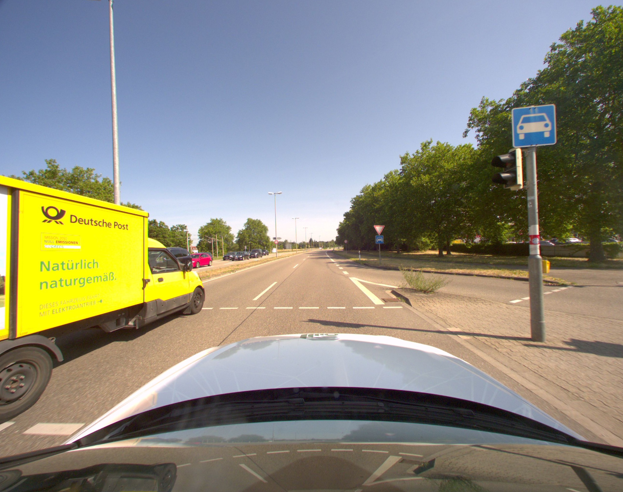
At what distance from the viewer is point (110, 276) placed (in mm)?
3281

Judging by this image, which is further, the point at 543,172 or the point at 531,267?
the point at 543,172

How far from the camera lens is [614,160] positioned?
464 inches

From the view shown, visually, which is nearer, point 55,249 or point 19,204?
point 19,204

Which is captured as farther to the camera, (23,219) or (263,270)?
(263,270)

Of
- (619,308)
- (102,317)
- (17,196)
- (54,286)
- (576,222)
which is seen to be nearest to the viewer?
(17,196)

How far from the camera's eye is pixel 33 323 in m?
2.38

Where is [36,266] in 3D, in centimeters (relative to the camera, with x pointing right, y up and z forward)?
(-279, -21, 244)

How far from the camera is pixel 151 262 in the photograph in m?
4.50

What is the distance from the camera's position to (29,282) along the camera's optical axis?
2379mm

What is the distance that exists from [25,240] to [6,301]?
0.57 metres

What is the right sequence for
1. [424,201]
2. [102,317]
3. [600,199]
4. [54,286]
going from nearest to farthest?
[54,286]
[102,317]
[600,199]
[424,201]

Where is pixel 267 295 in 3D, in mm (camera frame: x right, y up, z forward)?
(-1433, -1597, 7709)

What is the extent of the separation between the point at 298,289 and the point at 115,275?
5.72m

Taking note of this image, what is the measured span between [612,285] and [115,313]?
45.0ft

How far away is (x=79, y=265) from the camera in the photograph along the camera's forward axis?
2873 millimetres

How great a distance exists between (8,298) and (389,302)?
21.3 ft

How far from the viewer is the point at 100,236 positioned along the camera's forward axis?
10.4ft

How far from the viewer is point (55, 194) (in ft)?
8.55

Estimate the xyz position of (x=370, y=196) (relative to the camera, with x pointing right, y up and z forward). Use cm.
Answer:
(1151, 931, 4467)

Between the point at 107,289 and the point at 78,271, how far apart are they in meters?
0.39

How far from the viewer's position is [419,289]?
7.34 meters

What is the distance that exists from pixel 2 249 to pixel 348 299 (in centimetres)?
623
